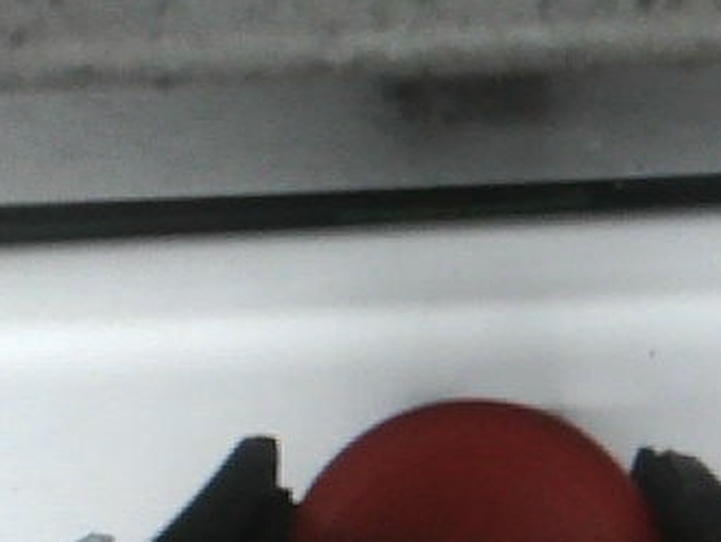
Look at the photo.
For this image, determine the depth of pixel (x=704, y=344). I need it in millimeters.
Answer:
about 176 millimeters
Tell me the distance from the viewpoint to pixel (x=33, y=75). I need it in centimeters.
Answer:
about 9.3 centimeters
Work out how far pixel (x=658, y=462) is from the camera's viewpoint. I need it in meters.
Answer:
about 0.111 meters
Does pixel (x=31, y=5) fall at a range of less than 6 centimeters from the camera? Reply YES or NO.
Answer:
NO
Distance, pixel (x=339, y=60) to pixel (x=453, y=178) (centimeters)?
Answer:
about 3.9 centimeters
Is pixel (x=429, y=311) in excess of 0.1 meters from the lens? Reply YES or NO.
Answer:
YES
